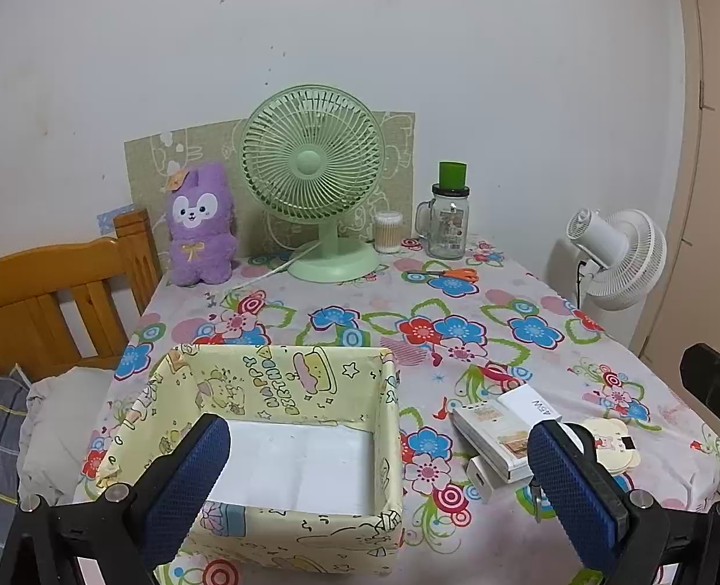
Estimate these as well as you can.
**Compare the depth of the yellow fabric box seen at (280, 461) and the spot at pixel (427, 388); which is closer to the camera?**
the yellow fabric box seen at (280, 461)

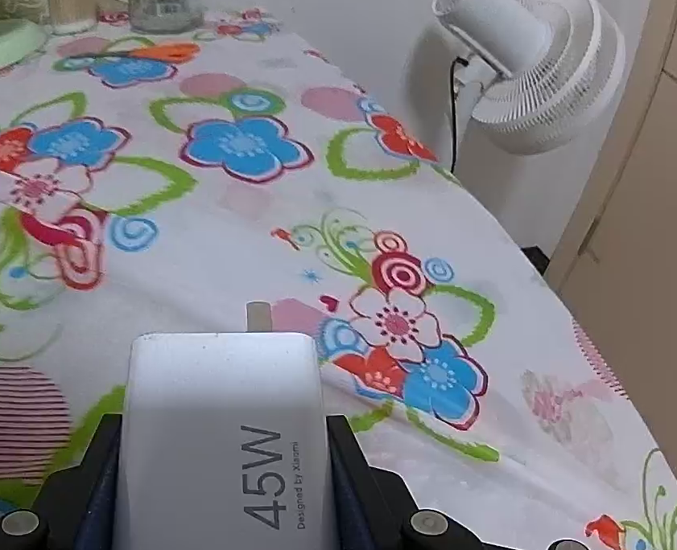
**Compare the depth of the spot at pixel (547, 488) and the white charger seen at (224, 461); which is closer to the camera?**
the white charger seen at (224, 461)

